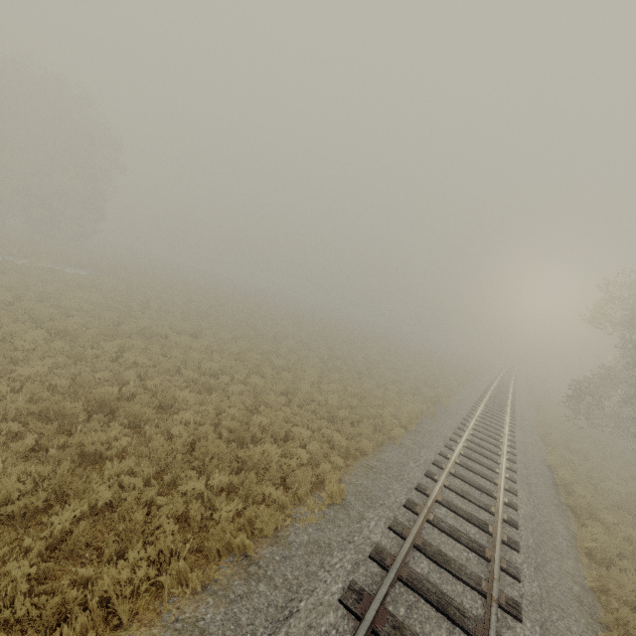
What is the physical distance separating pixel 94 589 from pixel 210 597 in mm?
1554

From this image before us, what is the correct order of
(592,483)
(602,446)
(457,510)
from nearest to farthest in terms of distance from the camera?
1. (457,510)
2. (592,483)
3. (602,446)

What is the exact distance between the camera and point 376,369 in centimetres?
2323

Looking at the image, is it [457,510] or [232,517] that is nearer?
[232,517]

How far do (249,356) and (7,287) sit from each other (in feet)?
41.2

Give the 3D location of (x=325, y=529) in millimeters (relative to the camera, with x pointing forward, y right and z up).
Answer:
(6336, 148, -4207)

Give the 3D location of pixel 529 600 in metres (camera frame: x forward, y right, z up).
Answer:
(5.98, 3.97, -5.32)

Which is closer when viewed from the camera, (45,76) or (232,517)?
(232,517)

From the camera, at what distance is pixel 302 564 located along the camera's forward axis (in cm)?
538

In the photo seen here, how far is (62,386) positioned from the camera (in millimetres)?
8891

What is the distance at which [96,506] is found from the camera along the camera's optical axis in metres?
5.64

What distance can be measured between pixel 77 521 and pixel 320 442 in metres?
6.59

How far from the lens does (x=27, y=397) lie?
7.60 meters

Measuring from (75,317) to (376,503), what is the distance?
13898mm

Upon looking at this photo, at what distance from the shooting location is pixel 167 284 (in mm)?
32062

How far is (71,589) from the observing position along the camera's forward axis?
4465 millimetres

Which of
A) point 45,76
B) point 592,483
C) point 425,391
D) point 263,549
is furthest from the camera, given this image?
point 45,76

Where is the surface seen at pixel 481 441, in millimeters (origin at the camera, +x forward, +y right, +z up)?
(14219, 7309, -5532)

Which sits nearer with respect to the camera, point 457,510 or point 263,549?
point 263,549

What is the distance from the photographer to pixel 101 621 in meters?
3.80

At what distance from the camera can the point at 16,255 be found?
23.1m
